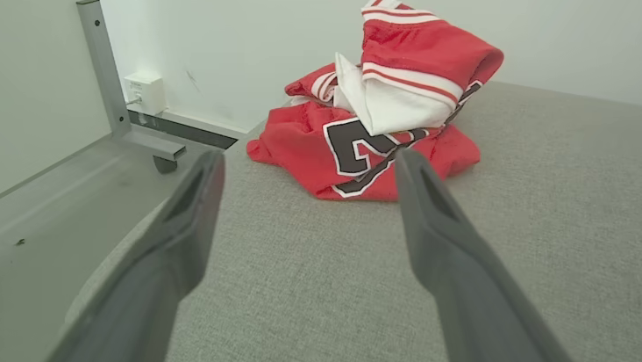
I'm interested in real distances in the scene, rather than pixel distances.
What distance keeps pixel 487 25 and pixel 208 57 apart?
1.920 feet

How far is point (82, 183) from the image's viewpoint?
98.9 centimetres

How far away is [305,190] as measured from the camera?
34.8 centimetres

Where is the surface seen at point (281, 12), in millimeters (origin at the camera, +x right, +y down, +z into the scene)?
(-75, -329, 803)

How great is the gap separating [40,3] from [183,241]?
90.6cm

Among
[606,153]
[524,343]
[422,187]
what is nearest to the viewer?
[524,343]

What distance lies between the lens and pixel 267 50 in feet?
2.816

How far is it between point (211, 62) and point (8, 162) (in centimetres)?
45.5

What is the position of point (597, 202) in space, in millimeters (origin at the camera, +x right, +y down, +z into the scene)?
(201, 15, 312)

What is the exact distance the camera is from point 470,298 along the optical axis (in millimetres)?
75

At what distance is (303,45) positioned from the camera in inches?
32.11

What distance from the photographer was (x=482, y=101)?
1.516 feet

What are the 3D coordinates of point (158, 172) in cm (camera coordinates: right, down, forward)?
(-38.7, -2.0, 99.4)

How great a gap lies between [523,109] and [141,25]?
0.879 m

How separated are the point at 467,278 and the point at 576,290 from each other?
22.5 centimetres

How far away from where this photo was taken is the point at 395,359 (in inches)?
9.30

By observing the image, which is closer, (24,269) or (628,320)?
(628,320)

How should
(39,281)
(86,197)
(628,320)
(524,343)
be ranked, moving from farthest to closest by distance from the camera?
(86,197) → (39,281) → (628,320) → (524,343)

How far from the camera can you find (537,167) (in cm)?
34.9

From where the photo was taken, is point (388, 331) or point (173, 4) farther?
point (173, 4)

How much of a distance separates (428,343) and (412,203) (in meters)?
0.171

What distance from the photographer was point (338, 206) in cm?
32.6

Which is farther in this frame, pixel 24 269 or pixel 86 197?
pixel 86 197
